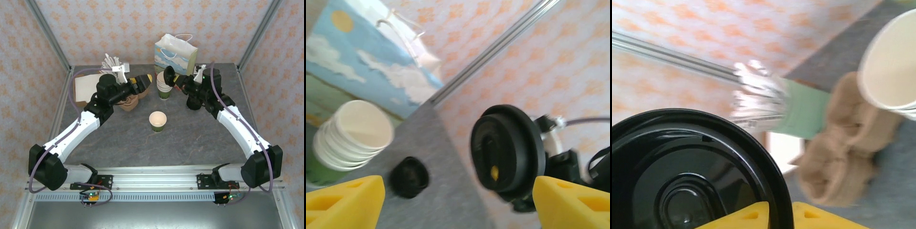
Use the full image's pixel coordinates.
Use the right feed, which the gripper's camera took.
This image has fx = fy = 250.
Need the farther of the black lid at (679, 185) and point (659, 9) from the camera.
point (659, 9)

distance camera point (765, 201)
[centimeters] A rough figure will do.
9

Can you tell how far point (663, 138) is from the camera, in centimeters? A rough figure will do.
10

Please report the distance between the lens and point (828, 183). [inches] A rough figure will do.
16

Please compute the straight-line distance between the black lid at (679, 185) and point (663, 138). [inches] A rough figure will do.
1

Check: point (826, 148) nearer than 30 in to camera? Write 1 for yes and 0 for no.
1

